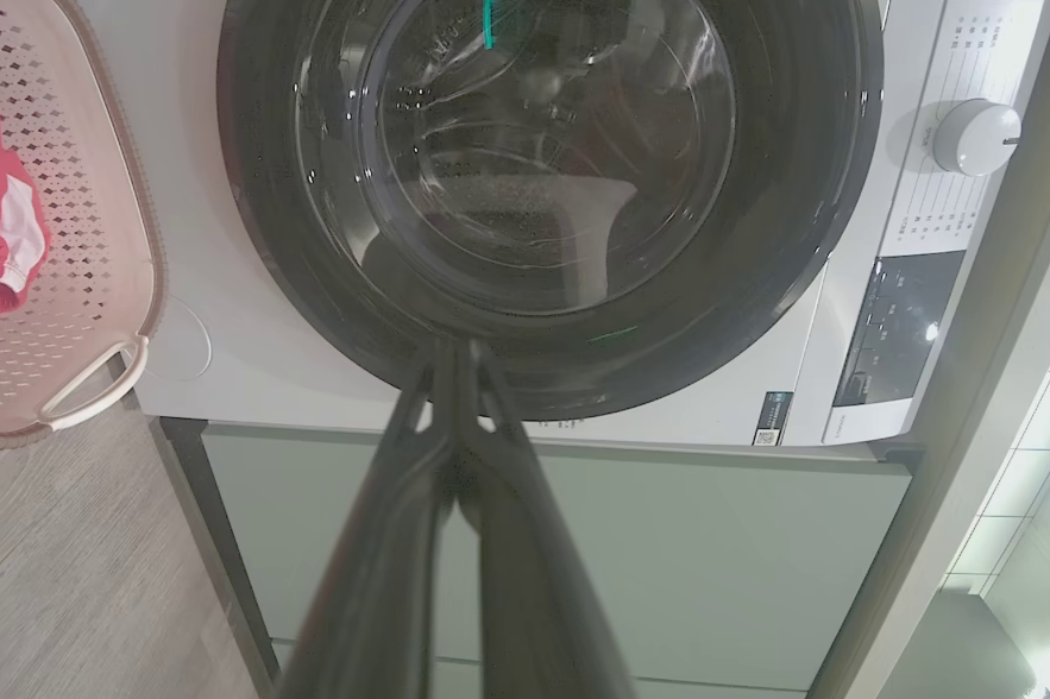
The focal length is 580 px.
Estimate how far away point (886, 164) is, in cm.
45.7
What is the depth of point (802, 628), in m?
0.728
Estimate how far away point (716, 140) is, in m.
0.460
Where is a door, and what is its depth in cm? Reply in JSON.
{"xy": [546, 125], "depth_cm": 50.0}
